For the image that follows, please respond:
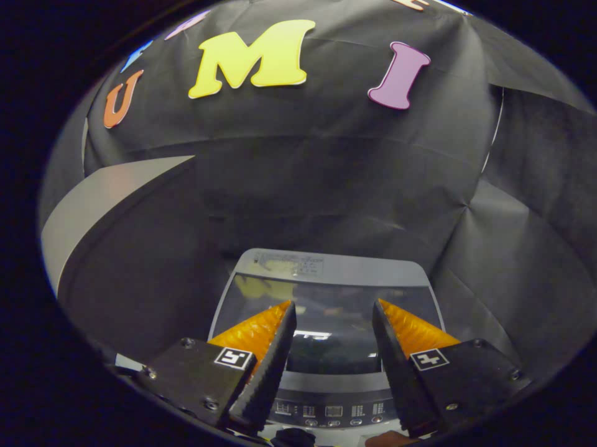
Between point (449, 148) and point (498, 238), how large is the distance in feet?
1.187

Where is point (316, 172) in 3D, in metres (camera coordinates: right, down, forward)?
(0.054, -0.187, 0.620)

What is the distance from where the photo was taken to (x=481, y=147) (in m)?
0.381

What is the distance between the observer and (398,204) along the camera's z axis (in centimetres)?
64.7

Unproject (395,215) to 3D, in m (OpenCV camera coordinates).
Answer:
(0.351, -0.036, 0.667)

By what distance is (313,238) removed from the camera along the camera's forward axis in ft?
2.609

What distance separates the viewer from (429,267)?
664 millimetres

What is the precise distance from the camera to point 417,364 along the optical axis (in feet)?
0.165

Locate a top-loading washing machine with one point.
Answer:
(327,273)

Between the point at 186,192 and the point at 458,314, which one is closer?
the point at 186,192

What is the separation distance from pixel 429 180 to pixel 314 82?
510 mm

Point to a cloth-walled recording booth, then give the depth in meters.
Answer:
[333, 186], 0.648 meters

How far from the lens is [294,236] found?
2.604 feet

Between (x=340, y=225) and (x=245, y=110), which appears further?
(x=340, y=225)

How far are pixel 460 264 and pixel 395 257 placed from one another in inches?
10.80

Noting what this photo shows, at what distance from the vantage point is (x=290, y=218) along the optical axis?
74.2cm

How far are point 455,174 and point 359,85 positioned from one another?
0.446 meters

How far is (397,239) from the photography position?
0.707 meters

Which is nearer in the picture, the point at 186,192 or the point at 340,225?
the point at 186,192
